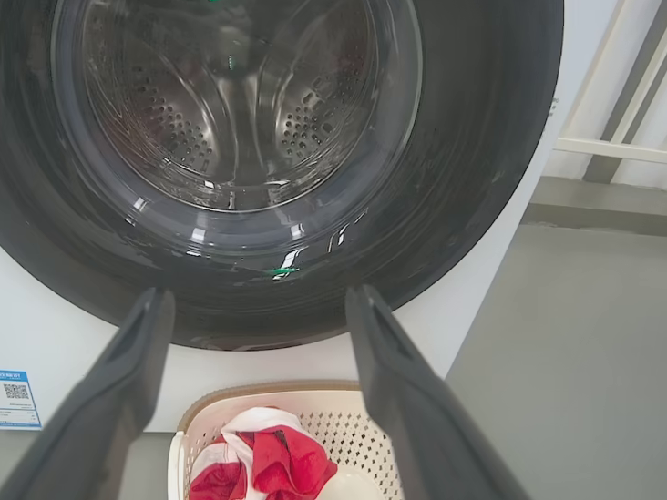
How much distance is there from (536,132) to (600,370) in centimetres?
69.8

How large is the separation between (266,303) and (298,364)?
0.140 metres

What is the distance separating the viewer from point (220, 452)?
0.478 meters

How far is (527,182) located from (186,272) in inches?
12.96

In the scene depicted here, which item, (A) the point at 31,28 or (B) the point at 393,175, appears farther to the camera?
(B) the point at 393,175

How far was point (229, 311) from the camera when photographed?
43.7 centimetres

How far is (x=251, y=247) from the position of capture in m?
0.449

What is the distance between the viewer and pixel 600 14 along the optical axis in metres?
0.367

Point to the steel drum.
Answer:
(232, 119)

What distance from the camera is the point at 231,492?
0.448 meters

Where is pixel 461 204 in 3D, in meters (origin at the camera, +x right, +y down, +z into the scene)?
(0.110, -0.040, 0.412)

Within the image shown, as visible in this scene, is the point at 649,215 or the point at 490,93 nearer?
the point at 490,93

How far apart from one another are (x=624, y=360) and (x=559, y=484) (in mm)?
393

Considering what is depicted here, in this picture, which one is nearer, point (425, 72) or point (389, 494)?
point (425, 72)

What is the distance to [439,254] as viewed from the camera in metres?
0.434

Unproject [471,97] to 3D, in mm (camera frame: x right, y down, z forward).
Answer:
(109, -122, 373)

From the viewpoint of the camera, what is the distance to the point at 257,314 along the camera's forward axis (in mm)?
442

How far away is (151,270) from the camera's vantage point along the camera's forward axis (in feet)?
1.329
